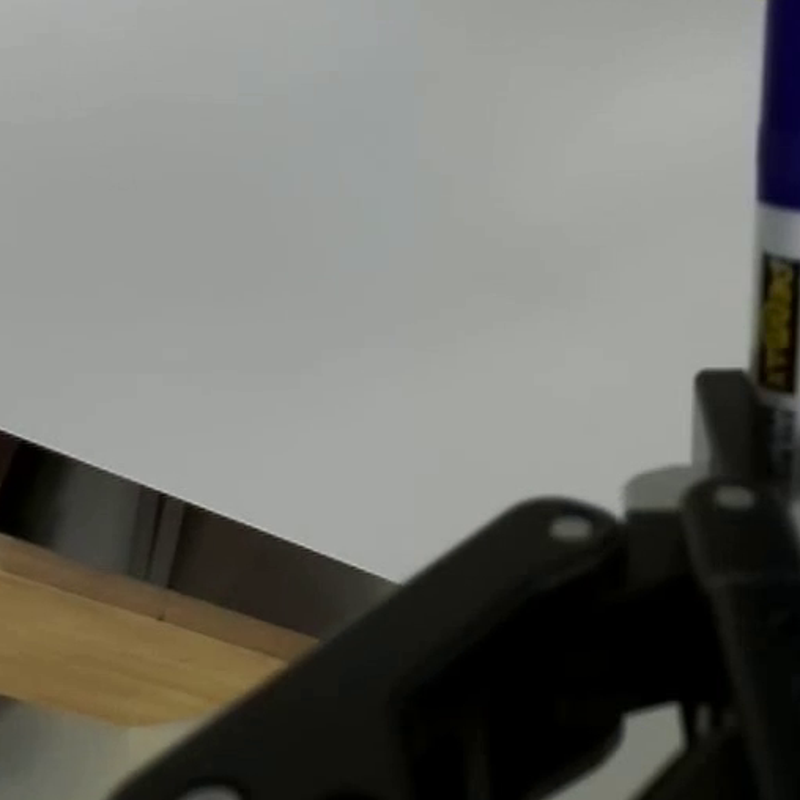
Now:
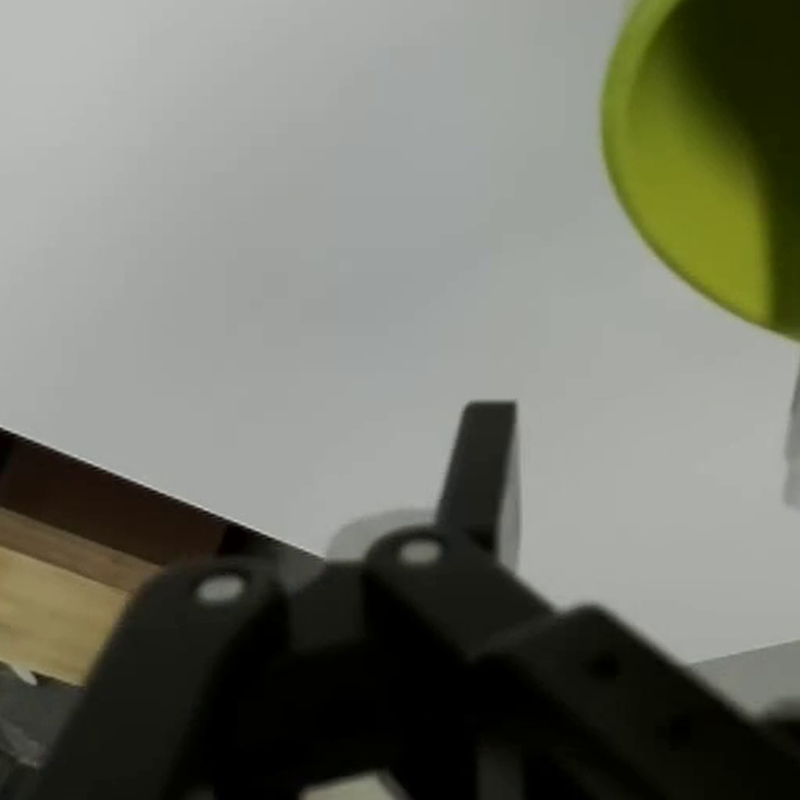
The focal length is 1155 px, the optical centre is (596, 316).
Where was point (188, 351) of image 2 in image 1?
[6, 254]
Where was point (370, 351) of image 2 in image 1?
[205, 253]
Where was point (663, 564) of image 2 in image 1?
[486, 473]
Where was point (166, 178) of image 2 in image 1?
out of view
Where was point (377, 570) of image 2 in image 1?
on the gripper
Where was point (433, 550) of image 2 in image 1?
on the gripper
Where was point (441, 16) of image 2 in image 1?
out of view
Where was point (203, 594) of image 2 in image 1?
on the gripper
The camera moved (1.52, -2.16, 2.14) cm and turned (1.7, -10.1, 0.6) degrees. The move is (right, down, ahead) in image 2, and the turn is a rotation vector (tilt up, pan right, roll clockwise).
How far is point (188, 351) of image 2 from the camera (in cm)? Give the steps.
Same point in image 1: (6, 254)
Lens distortion: small
Corrected for the turn = (6, 254) rotated by (-1.7, 10.1, -0.6) degrees = (244, 296)
Parallax in x = 244 − 188 = 56 px
Pixels from centre = 244 − 596 = -352 px
Depth = (focal length × move right − pixels from centre × move ahead) ÷ parallax = (1155 × 1.52 − (-352) × 2.14) ÷ 56 = (1755.6 − (-753.28)) ÷ 56 = 2508.88 ÷ 56 = 44.8 cm
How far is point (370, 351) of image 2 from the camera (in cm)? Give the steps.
Same point in image 1: (205, 253)
Lens distortion: small
Corrected for the turn = (205, 253) rotated by (-1.7, 10.1, -0.6) degrees = (421, 292)
Parallax in y = 292 − 351 = -59 px
Pixels from centre = 292 − 316 = -24 px
Depth = (focal length × move down − pixels from centre × move ahead) ÷ parallax = (1155 × (-2.16) − (-24) × 2.14) ÷ (-59) = (-2494.8 − (-51.36)) ÷ (-59) = -2443.44 ÷ (-59) = 41.4 cm
